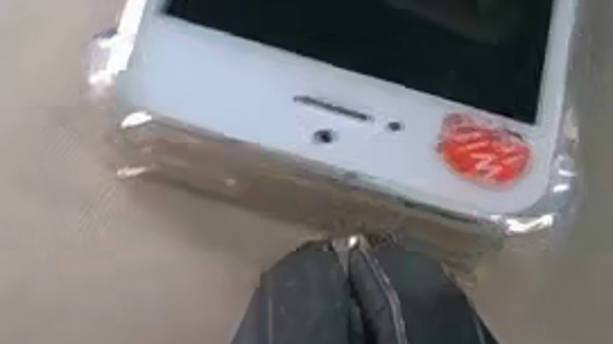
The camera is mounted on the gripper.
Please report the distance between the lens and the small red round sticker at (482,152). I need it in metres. Approximately 0.111 metres.
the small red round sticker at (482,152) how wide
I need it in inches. Close to 0.4 inches.
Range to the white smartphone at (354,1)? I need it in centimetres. 12.2 centimetres, roughly.
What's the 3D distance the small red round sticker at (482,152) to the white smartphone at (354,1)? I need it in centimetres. ~2.9 centimetres
